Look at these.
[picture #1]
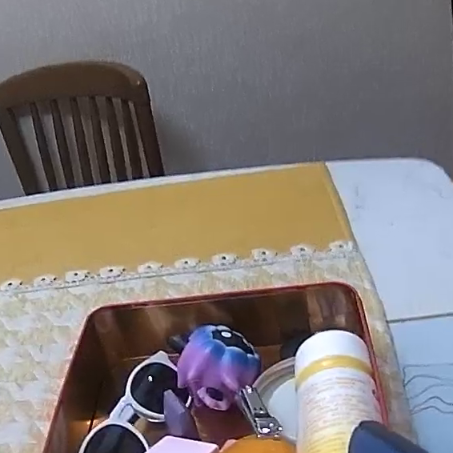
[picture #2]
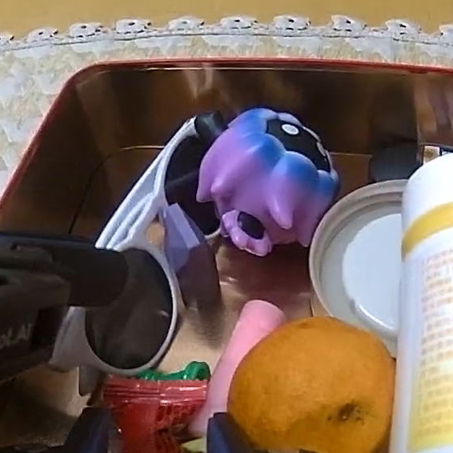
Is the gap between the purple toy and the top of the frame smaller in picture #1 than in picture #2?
no
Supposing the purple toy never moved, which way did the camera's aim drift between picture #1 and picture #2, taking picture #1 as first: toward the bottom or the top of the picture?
the bottom
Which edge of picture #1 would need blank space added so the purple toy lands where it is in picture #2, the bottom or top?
bottom
